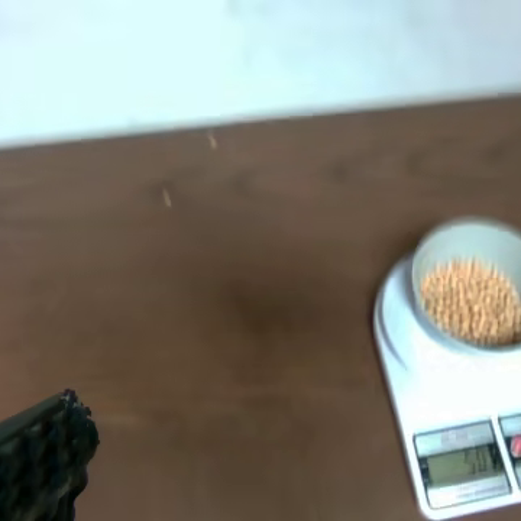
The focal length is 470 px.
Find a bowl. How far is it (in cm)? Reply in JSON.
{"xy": [468, 239], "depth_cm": 41.6}
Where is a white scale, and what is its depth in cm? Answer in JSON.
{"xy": [462, 395], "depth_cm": 38.8}
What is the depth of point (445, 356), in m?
0.39
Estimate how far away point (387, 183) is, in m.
0.54
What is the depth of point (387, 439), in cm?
39.3
